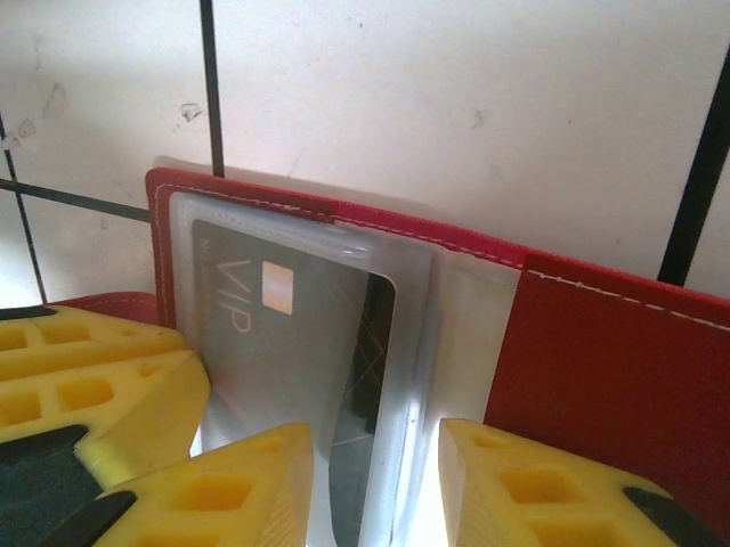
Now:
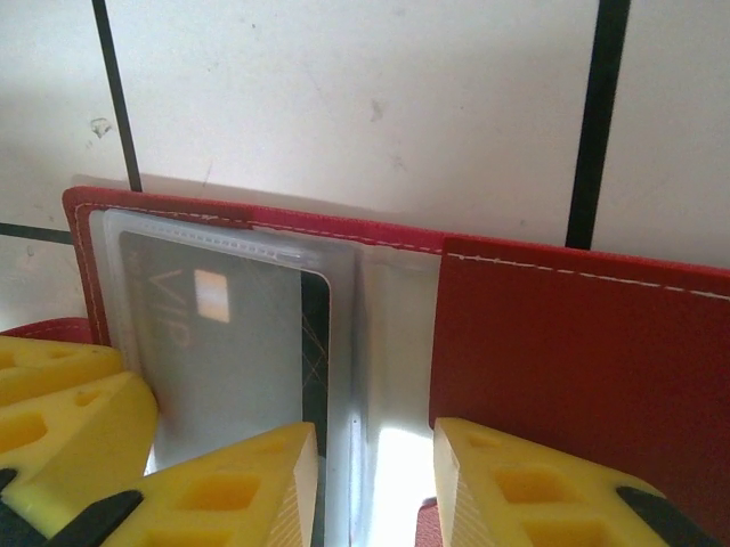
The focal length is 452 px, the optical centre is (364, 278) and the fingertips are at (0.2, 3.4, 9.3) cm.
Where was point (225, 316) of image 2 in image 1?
[288, 308]
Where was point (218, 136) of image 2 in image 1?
[309, 130]
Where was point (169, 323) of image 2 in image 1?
[232, 309]
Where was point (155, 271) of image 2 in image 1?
[224, 259]
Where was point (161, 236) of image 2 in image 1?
[233, 227]
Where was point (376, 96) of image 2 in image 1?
[481, 104]
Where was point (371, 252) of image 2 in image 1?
[451, 257]
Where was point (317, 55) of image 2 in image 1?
[424, 59]
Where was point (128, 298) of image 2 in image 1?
[194, 282]
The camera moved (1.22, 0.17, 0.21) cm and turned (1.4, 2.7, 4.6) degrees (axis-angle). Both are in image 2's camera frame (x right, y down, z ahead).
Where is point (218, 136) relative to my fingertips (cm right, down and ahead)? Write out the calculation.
In image 1: (309, 130)
Lens distortion: small
With the camera's turn undone = (309, 130) rotated by (-1.4, -2.7, -4.6) degrees = (276, 147)
Disparity in x = 276 - 218 = 58 px
Pixels from centre = 276 - 364 = -88 px
Depth = (focal length * move right - pixels from centre * move ahead) / disparity = (452 * 1.22 - (-88) * 0.21) / 58 = (551.44 - (-18.48)) / 58 = 569.92 / 58 = 9.8 cm
Right of the camera = (x - centre x) * depth / focal length = (218 - 364) * 9.8 / 452 = -3.2 cm
Down from the camera = (y - centre y) * depth / focal length = (136 - 278) * 9.8 / 452 = -3.1 cm
Offset = (right, down, depth) - fingertips = (-3.2, -3.1, 9.8) - (0.2, 3.4, 9.3) = (-3.4, -6.5, 0.5) cm
Is that point where the fingertips would close? no
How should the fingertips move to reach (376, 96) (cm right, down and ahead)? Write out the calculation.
In image 1: (481, 104)
Lens distortion: small
With the camera's turn undone = (481, 104) rotated by (-1.4, -2.7, -4.6) degrees = (444, 110)
Disparity in x = 444 - 376 = 68 px
Pixels from centre = 444 - 364 = 80 px
Depth = (focal length * move right - pixels from centre * move ahead) / disparity = (452 * 1.22 - 80 * 0.21) / 68 = (551.44 - 16.8) / 68 = 534.64 / 68 = 7.9 cm
Right of the camera = (x - centre x) * depth / focal length = (376 - 364) * 7.9 / 452 = 0.2 cm
Down from the camera = (y - centre y) * depth / focal length = (96 - 278) * 7.9 / 452 = -3.2 cm
Offset = (right, down, depth) - fingertips = (0.2, -3.2, 7.9) - (0.2, 3.4, 9.3) = (0.0, -6.6, -1.4) cm
Is that point where the fingertips would close? no
